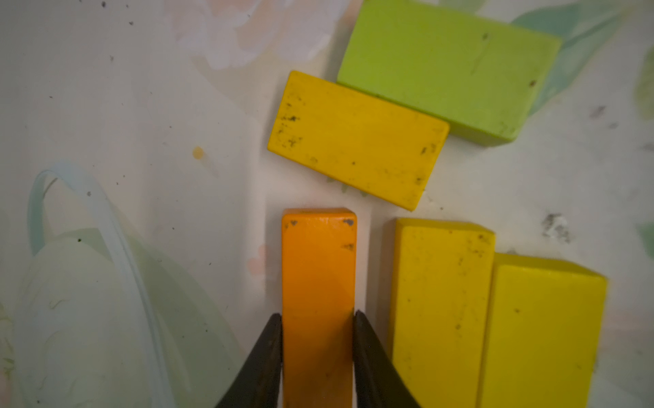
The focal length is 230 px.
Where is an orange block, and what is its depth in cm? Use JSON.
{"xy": [318, 233], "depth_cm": 8.8}
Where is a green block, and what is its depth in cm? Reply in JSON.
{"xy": [462, 67], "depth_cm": 7.8}
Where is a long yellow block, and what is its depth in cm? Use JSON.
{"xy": [546, 293], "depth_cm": 7.7}
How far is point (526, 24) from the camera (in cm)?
8.3
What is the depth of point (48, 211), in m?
0.148
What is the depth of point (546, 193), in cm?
8.7
